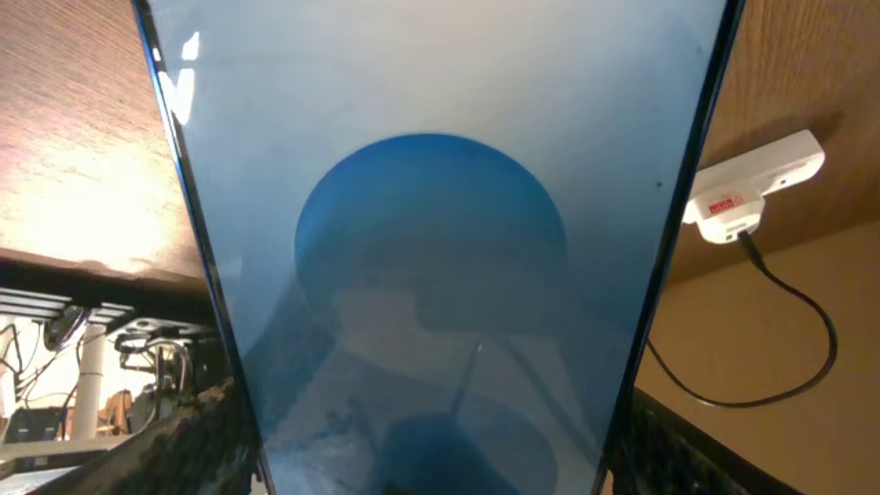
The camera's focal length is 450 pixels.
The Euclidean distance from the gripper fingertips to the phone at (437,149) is 5.6 centimetres.
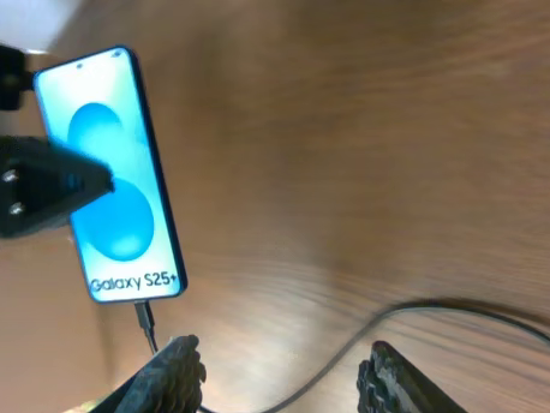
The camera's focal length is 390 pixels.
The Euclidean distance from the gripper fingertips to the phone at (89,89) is 22.2 centimetres.
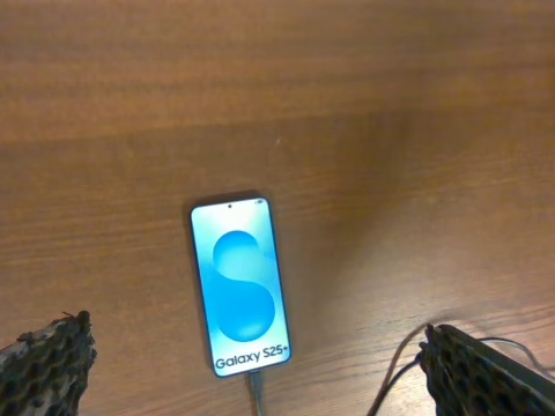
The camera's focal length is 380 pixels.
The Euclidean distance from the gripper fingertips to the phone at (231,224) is 25.0 centimetres.
